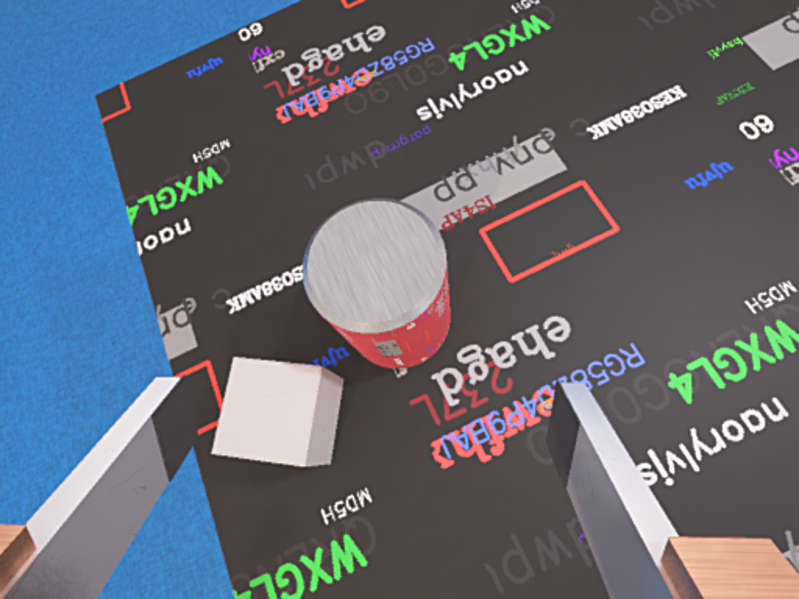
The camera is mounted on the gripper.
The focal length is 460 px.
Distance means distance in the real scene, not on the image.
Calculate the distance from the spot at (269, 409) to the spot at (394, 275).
0.11 m
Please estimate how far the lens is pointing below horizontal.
70°
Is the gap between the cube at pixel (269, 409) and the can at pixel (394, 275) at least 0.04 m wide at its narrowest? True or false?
false
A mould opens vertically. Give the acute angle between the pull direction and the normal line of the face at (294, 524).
0°
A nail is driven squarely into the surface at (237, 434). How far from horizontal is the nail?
90°
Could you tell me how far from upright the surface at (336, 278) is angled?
90°
